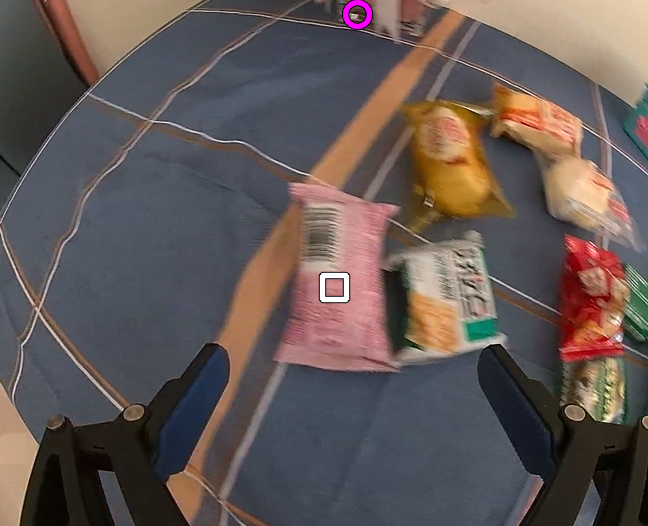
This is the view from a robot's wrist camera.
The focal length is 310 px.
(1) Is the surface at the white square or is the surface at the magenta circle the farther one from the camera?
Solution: The surface at the magenta circle
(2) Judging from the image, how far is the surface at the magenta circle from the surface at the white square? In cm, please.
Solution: 34.9 cm
